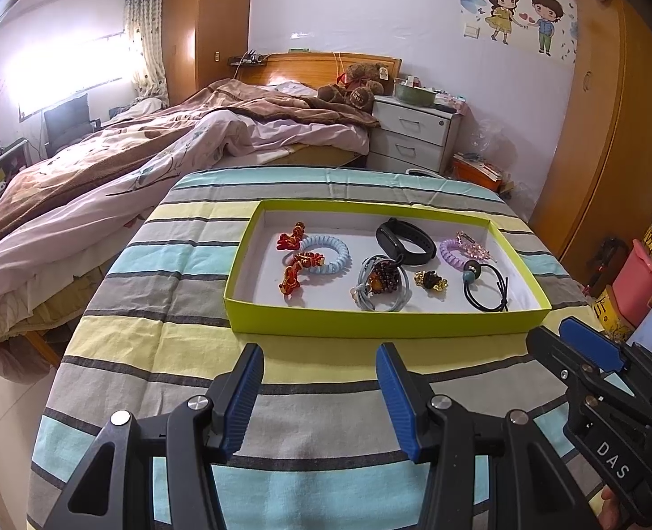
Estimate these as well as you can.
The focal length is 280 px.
From the camera, how far is the striped tablecloth seen at (168,323)? I need it in cm. Leave out the unit.
18.6

camera to point (194,352) distance pls
I need it in cm. Leave out the unit.
17.3

How much distance separates the camera from the white nightstand seen at (415,139)? I need it in cm. Leave out the unit.
117.4

Distance of the gold charm seen at (432,280) from the lens? I need it in cm. Leave out the unit.
23.1

Identify whichever of the lime-green tray seen at (370,323) and the rumpled quilt seen at (145,166) lies farther from the camera.
rumpled quilt

